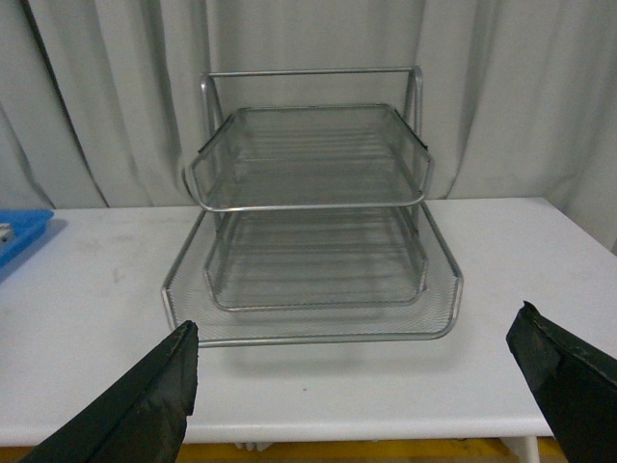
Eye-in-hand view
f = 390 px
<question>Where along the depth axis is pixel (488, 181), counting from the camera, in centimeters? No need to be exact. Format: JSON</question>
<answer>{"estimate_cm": 71}</answer>
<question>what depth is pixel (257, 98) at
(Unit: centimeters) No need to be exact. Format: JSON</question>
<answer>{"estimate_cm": 62}</answer>
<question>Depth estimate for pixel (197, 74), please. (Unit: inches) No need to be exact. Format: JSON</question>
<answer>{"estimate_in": 23}</answer>
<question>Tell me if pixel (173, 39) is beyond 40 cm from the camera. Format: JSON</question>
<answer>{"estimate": true}</answer>
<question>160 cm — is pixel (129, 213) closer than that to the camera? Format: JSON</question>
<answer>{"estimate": true}</answer>
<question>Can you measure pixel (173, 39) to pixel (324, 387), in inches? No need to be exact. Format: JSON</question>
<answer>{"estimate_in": 21}</answer>
